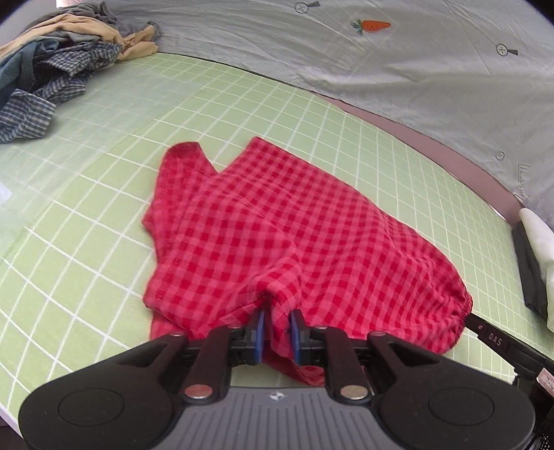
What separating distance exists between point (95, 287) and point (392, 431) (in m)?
0.25

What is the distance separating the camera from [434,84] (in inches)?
16.47

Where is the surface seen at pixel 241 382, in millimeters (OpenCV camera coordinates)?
(-30, 128, 186)

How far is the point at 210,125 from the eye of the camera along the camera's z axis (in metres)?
0.36

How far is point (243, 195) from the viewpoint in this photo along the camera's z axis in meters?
0.28

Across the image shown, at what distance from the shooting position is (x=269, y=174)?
12.46 inches

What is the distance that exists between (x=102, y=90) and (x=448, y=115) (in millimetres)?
711

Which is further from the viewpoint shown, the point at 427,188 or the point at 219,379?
the point at 427,188

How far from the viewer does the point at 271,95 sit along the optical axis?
1.531 feet

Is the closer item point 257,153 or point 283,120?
point 257,153

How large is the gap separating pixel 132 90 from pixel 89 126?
11.8cm

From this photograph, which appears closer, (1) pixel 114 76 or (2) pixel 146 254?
(2) pixel 146 254

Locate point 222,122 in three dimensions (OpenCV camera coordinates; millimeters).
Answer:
(-82, -158, 374)

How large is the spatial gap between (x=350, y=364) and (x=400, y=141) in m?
0.57

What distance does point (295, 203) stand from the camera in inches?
11.61

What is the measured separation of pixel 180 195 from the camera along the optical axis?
0.26 m

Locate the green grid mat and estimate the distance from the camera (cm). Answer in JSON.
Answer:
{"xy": [100, 194], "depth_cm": 24.8}

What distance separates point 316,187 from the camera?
31.7cm
